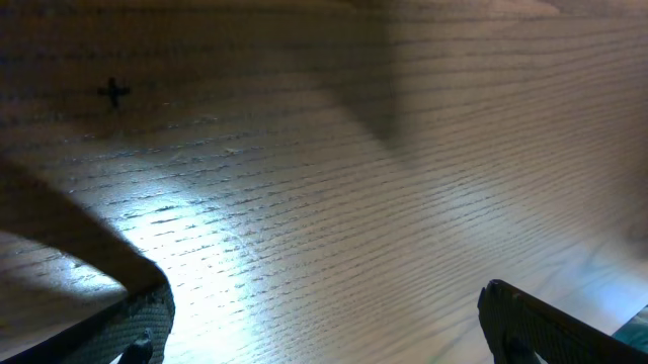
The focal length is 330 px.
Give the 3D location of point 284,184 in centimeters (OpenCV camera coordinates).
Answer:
(-1.3, 0.1, 10.1)

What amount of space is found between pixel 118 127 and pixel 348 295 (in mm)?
106

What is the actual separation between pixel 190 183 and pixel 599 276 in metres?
0.434

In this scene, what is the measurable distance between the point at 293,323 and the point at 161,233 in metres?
0.067

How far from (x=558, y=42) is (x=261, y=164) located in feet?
0.466

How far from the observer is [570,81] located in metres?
0.161

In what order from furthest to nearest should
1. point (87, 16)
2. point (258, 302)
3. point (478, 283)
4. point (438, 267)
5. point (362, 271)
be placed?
1. point (478, 283)
2. point (438, 267)
3. point (362, 271)
4. point (258, 302)
5. point (87, 16)

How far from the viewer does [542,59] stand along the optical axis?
0.142 meters

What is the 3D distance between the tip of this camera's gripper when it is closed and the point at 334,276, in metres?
0.036

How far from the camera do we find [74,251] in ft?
0.258

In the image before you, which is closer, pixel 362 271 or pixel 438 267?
pixel 362 271

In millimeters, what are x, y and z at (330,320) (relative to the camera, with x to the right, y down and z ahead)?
(2, 59, 140)

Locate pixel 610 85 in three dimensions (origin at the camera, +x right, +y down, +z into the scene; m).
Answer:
(0.160, -0.055, 0.184)

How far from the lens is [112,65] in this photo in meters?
0.068

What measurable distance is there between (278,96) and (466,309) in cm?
18.7

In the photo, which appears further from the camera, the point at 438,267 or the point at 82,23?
the point at 438,267

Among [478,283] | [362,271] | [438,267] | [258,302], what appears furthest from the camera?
[478,283]

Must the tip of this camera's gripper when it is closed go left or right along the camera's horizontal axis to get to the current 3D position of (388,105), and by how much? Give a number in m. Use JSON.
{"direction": "right", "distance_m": 0.021}

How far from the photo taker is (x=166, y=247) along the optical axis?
9.0 centimetres

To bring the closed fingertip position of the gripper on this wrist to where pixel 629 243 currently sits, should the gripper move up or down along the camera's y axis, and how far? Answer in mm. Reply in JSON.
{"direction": "down", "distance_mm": 33}

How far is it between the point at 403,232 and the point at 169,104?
0.103m

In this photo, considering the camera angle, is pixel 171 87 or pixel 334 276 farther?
pixel 334 276

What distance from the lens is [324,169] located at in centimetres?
10.7

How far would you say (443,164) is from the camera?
0.137m

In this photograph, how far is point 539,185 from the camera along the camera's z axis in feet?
0.621

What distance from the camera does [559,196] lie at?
210 mm

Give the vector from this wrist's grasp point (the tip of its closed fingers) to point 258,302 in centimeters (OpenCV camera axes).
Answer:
(-2.3, 0.9, 2.0)
